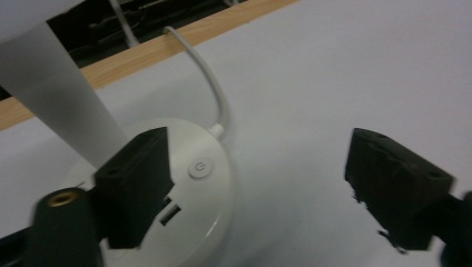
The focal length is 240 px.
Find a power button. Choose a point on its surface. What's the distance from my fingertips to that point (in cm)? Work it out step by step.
Where the fingertips would meet: pixel (256, 149), depth ≈ 11.4 cm
Power button: pixel (200, 167), depth ≈ 15.6 cm
Forward = object depth − fingertip depth = 15.6 − 11.4 = 4.2 cm
Right of the fingertips ≈ -3.2 cm
Down from the fingertips ≈ 1.4 cm
Total distance = √(forward² + right² + down²) = √(4.2² + (-3.2)² + 1.4²) = 5.5 cm
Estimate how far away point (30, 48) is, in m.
0.076
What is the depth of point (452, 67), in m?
0.231
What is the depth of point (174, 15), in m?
1.805
